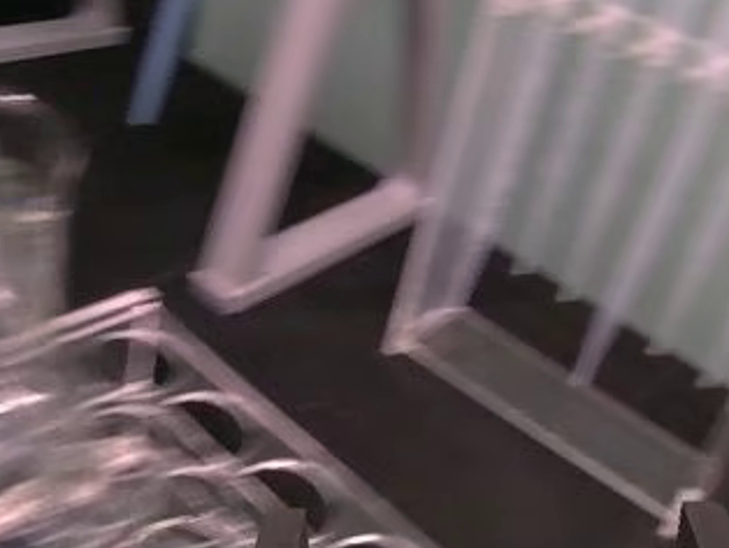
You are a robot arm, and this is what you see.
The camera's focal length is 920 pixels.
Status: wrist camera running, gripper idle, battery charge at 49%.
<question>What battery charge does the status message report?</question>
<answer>The reported battery charge is 49%.</answer>
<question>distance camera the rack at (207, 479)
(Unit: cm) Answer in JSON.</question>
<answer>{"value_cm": 35.1}</answer>
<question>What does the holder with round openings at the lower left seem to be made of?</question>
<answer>It seems to be made of clear plastic or a similar transparent material.</answer>
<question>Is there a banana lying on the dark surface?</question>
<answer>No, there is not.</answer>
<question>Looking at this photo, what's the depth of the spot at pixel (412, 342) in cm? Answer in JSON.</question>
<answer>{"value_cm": 44.5}</answer>
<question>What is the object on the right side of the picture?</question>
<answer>It appears to be a transparent rack with long, thin pieces held upright in it.</answer>
